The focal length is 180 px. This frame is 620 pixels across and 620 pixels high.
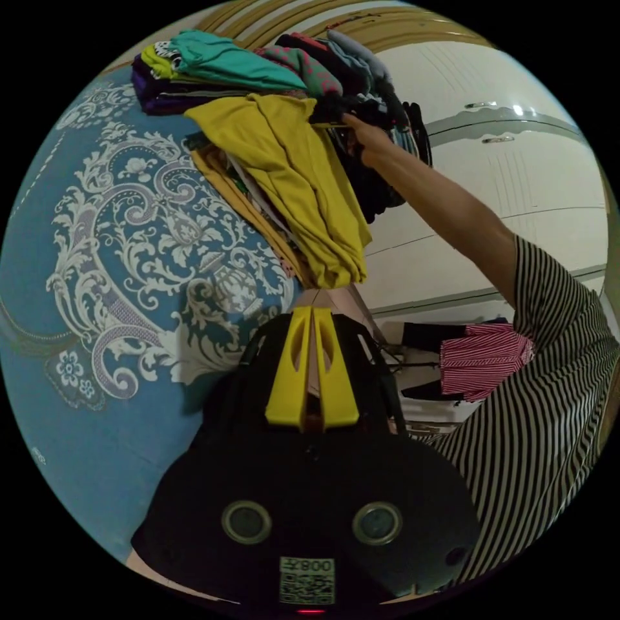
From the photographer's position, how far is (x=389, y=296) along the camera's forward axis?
7.176 ft

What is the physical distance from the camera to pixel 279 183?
11.77 inches

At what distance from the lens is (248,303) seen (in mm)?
350

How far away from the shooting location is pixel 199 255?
285mm

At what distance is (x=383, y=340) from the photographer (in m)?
2.78

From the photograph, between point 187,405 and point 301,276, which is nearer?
point 187,405

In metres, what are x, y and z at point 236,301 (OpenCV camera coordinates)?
(-0.148, -0.027, 0.332)

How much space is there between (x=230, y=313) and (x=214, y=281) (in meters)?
0.07

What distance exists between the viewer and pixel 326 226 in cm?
35.0

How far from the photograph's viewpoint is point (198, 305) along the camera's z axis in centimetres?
27.7

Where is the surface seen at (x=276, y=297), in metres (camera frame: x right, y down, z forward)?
(-0.084, -0.042, 0.401)

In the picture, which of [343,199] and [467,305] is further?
[467,305]

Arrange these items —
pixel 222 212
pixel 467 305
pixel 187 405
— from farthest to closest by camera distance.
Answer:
1. pixel 467 305
2. pixel 222 212
3. pixel 187 405

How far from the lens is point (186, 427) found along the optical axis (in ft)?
0.76

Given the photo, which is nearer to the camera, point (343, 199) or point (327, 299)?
point (343, 199)

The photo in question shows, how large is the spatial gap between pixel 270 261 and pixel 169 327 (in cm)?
25.7

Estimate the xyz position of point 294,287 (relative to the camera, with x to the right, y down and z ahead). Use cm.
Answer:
(-4.8, -7.0, 44.4)

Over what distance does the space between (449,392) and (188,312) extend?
7.234 feet

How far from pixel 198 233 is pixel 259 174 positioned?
165 mm

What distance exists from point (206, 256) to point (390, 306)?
236.1cm

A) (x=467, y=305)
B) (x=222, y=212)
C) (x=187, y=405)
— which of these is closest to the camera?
(x=187, y=405)

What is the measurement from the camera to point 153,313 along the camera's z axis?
21.9cm

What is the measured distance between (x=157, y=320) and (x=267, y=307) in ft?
0.72
